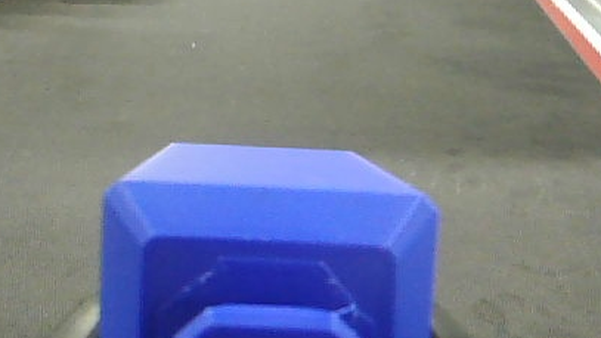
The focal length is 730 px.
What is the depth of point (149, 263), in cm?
9.6
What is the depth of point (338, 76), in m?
0.808
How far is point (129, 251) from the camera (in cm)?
9.9
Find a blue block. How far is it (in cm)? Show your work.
Pixel: (269, 272)
Endpoints: (102, 316), (430, 333)
Apparent size = √((430 - 102)² + (333 - 316)²) = 328 px
True size ≈ 4.7 cm
Depth = focal length × true size / apparent size = 730 × 4.7 / 328 = 10.5 cm
